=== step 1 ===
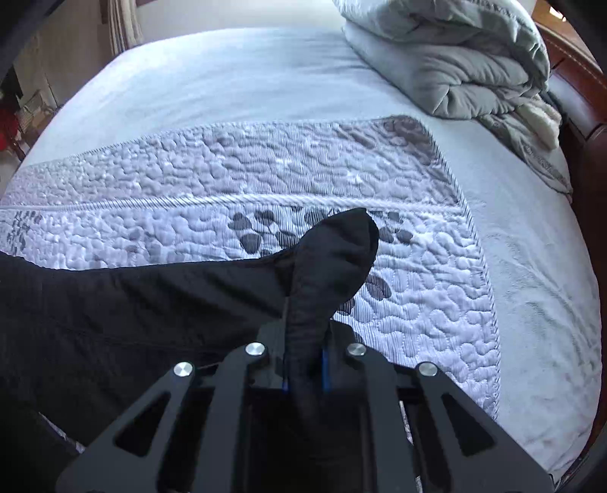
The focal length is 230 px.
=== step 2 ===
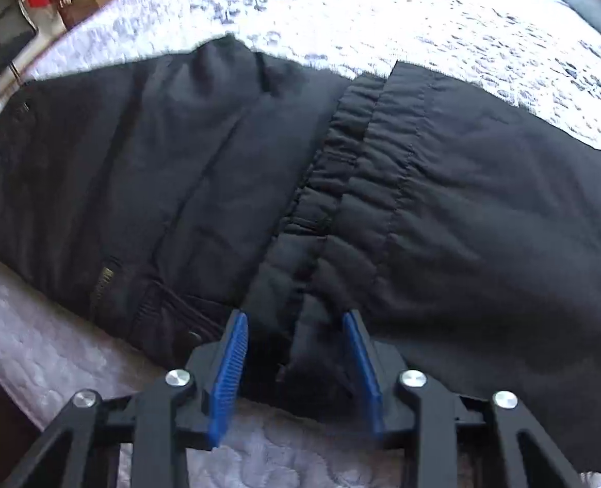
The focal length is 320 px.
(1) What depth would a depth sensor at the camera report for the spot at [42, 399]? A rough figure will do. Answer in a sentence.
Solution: The estimated depth of the spot at [42, 399] from the camera is 16 centimeters.
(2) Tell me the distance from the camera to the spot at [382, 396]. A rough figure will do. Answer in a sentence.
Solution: The spot at [382, 396] lies at roughly 7 centimeters from the camera.
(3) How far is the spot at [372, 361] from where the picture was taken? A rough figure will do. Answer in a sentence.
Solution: From the lens, the spot at [372, 361] is about 9 centimeters away.
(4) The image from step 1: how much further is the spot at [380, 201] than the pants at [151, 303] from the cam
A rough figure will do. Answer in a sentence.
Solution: The range offset of the spot at [380, 201] beyond the pants at [151, 303] is 8 centimeters.
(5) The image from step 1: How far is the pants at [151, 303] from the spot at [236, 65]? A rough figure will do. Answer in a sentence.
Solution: Measured point to point, the pants at [151, 303] and the spot at [236, 65] are 63 centimeters apart.
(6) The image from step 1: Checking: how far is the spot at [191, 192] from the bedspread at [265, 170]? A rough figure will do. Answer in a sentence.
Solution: Measured in 3D, the distance from the spot at [191, 192] to the bedspread at [265, 170] is 10 centimeters.
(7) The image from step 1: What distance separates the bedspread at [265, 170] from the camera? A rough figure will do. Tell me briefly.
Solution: The bedspread at [265, 170] is at a depth of 28 centimeters.
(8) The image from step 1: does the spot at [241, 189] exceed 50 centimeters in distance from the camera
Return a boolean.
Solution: False
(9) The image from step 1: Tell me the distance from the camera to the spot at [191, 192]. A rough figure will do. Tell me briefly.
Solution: The scene depth at the spot at [191, 192] is 26 centimeters.
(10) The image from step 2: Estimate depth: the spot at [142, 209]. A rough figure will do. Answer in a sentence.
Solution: Relative to the camera, the spot at [142, 209] sits at a depth of 20 centimeters.
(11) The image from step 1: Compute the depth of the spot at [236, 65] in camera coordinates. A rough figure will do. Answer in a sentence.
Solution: Seen from the camera, the spot at [236, 65] lies at a depth of 47 centimeters.
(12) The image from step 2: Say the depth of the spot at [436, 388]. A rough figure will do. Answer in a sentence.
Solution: The camera is separated from the spot at [436, 388] by 7 centimeters.
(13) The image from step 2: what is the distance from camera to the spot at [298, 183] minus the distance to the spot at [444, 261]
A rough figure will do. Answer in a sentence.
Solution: The range offset of the spot at [298, 183] beyond the spot at [444, 261] is 5 centimeters.
